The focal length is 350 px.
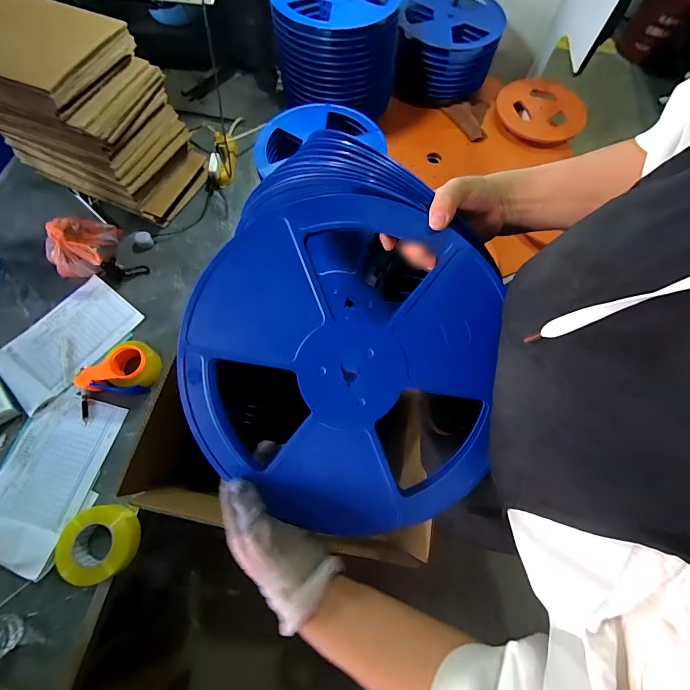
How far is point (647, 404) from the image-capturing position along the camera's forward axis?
171 millimetres

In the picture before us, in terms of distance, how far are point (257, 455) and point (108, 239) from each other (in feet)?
2.81

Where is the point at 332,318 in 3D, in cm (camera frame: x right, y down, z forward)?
(-1.2, -2.4, 31.8)

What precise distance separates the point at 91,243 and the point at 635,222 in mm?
1081

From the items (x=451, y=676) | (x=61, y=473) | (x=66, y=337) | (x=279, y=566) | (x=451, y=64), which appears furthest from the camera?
(x=451, y=64)

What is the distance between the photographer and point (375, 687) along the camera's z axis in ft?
0.89

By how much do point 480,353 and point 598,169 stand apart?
20.3 centimetres

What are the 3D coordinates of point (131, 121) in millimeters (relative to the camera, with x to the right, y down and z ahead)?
(-519, -543, 838)

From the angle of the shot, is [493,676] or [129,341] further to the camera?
[129,341]

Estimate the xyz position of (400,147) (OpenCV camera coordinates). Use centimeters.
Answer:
(16.8, -60.0, 104.7)

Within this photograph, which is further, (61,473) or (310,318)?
(61,473)

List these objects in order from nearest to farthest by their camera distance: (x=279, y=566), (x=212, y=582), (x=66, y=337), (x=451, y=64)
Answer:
1. (x=279, y=566)
2. (x=66, y=337)
3. (x=451, y=64)
4. (x=212, y=582)

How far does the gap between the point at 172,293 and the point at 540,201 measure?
90.1 centimetres

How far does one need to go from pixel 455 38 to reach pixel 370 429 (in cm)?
120.4

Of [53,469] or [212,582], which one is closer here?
[53,469]

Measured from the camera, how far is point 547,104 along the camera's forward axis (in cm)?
107.2

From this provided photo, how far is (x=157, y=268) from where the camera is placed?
97.5cm

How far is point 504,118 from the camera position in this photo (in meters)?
1.05

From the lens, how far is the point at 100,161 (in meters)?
0.84

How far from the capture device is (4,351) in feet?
2.80

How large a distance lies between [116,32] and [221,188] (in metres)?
0.38

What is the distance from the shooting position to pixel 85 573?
0.66 m

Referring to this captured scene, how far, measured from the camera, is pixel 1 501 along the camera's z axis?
727 millimetres
